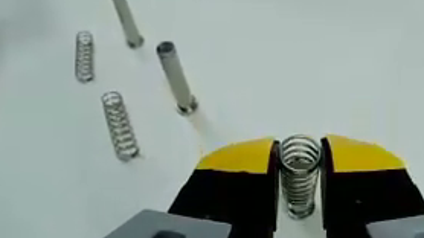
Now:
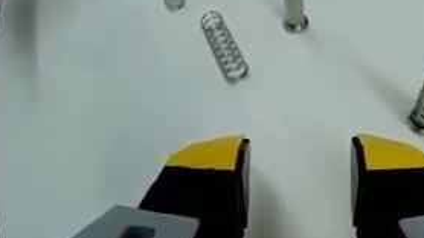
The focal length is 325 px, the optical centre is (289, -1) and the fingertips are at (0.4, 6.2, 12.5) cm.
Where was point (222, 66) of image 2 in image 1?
[117, 144]
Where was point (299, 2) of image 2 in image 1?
[185, 90]
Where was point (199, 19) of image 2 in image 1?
[100, 96]
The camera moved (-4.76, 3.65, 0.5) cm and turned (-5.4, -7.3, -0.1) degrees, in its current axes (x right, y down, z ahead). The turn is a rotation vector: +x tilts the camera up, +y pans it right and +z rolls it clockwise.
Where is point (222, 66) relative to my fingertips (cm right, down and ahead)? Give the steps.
Match in image 1: (117, 144)
Lens distortion: too large to triangulate
Depth by eye: about 19.0 cm
Right of the camera: about -4.0 cm
Down from the camera: about 4.1 cm
From the fingertips = (right, down, depth) - fingertips = (-4.0, 4.1, 19.0) - (0.4, 6.2, 12.5) = (-4.4, -2.1, 6.5) cm
Between the fingers? no
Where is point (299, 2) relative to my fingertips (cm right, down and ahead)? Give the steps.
Match in image 1: (185, 90)
Lens distortion: too large to triangulate
Depth by eye: about 19.9 cm
Right of the camera = (x - centre x) * depth / focal length = (299 - 289) * 19.9 / 325 = 0.6 cm
Down from the camera = (y - centre y) * depth / focal length = (2 - (-1)) * 19.9 / 325 = 0.2 cm
From the fingertips = (right, down, depth) - fingertips = (0.6, 0.2, 19.9) - (0.4, 6.2, 12.5) = (0.2, -6.0, 7.4) cm
Between the fingers? no
